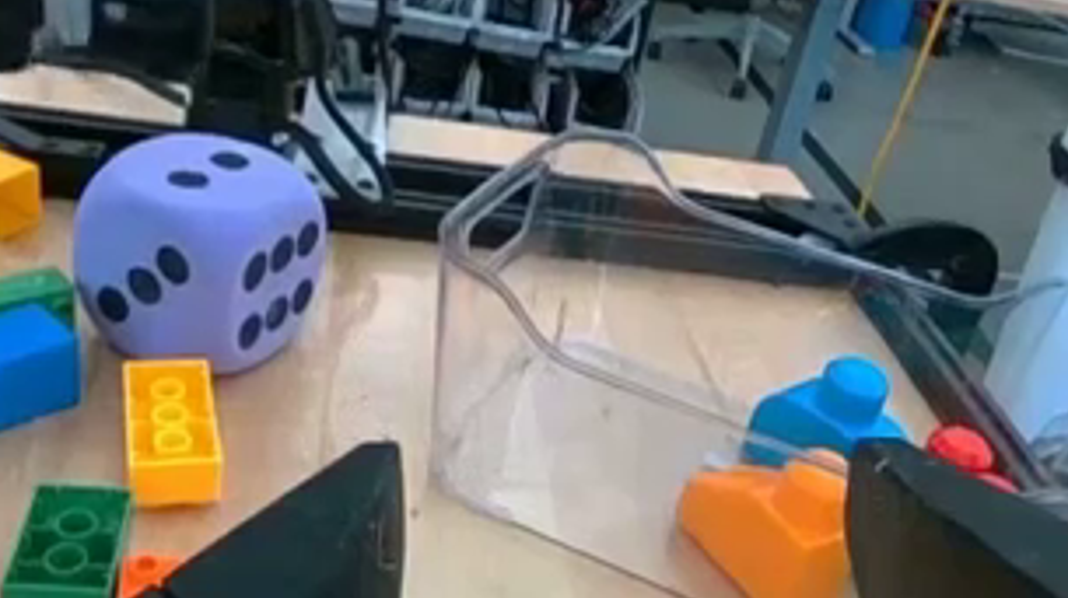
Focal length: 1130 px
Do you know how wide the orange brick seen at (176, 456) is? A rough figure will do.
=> I'd put it at 33 millimetres.
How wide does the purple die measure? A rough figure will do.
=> The purple die: about 102 millimetres.
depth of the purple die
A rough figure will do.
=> Estimated at 445 millimetres.
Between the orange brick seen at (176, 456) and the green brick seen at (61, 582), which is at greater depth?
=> The orange brick is farther.
